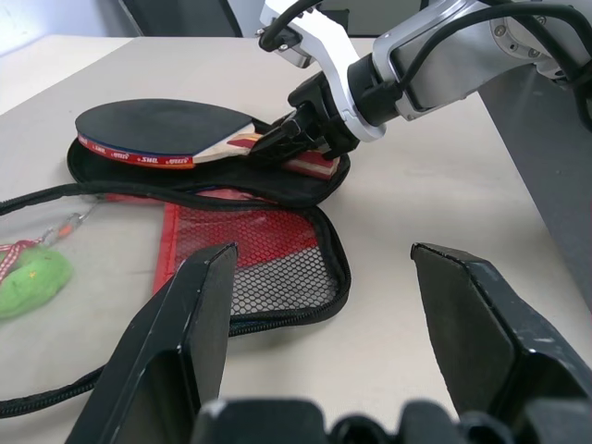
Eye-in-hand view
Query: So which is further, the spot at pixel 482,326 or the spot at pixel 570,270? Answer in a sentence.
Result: Of the pair the spot at pixel 482,326 and the spot at pixel 570,270, the one farther out is the spot at pixel 570,270.
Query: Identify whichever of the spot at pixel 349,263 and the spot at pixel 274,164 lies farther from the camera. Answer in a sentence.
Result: Ranking the spot at pixel 349,263 and the spot at pixel 274,164 by depth, the farther comes out as the spot at pixel 274,164.
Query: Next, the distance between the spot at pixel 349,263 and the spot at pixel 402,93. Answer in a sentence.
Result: A straight line from the spot at pixel 349,263 to the spot at pixel 402,93 would be 11.8 centimetres long.
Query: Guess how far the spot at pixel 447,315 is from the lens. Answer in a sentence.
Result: The spot at pixel 447,315 has a depth from the camera of 8.2 centimetres.
